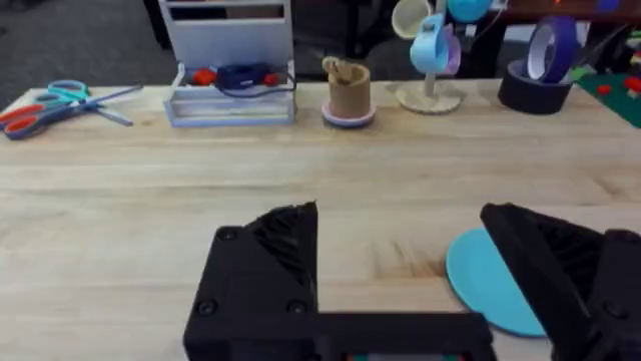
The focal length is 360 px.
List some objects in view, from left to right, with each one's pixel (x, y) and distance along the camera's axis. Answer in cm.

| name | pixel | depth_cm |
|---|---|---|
| scissors | [23, 122] | 53.8 |
| scissors | [59, 92] | 60.6 |
| white tool rack | [250, 31] | 55.0 |
| brown cup | [352, 99] | 50.7 |
| pink saucer | [355, 121] | 52.0 |
| tape roll | [429, 52] | 48.7 |
| turquoise plate | [476, 270] | 34.0 |
| tape roll | [519, 92] | 54.6 |
| tape roll | [554, 68] | 50.2 |

